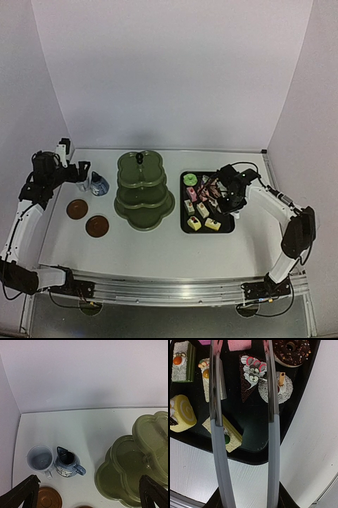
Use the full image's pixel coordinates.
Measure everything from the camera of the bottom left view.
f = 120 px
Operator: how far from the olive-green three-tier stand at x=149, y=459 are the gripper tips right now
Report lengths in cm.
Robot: 16.1cm
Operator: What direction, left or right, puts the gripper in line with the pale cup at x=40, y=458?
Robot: Left
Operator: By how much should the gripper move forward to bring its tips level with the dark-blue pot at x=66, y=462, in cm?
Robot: 21.8cm
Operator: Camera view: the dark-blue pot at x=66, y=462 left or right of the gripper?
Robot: Left
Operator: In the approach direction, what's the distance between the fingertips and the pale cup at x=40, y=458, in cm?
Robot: 22.8cm
